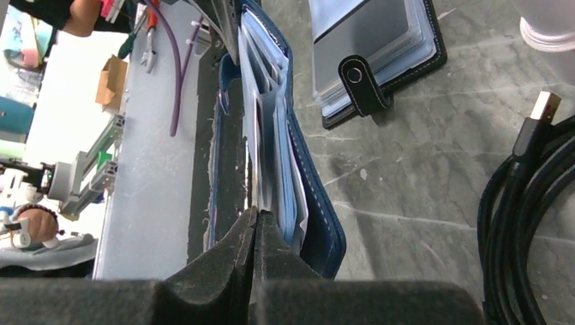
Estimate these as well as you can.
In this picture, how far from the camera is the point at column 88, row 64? ~278.1 centimeters
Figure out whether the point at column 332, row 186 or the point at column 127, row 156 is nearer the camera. The point at column 332, row 186
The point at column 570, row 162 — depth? ~16.6 centimeters
